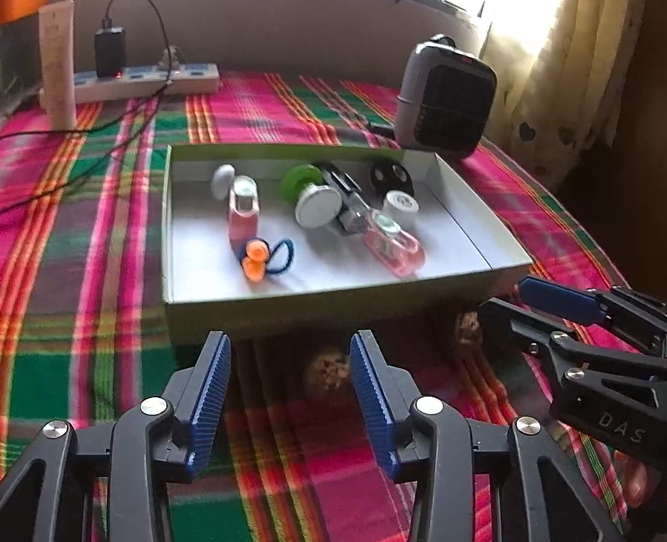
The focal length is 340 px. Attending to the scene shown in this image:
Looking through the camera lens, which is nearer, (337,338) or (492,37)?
(337,338)

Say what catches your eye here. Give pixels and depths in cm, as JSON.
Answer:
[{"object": "white round cap", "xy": [318, 206], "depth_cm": 22.6}, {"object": "black perforated disc", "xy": [391, 176], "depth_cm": 27.9}, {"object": "green spool", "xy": [301, 181], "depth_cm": 23.6}, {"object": "short white cylinder", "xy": [401, 207], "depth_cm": 25.6}]

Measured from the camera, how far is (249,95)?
0.409 m

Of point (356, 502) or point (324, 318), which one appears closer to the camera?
point (356, 502)

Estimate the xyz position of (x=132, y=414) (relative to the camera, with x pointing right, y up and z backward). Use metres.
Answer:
(-0.048, -0.036, -0.068)

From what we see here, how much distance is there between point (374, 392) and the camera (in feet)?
0.295

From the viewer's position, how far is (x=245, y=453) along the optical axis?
0.132 meters

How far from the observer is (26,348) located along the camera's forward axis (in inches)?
4.83

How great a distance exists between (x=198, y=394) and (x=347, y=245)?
0.170 metres

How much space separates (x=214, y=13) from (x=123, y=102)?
272 millimetres

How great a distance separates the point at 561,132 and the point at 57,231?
3.402 ft

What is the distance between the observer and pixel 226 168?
0.224m

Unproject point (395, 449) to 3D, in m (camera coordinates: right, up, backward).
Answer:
(0.016, -0.042, -0.073)

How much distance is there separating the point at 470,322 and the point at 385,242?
7.8 cm

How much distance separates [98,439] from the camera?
0.202 ft

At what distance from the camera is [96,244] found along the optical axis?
0.182 m

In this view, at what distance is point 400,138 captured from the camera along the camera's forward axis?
14.68 inches
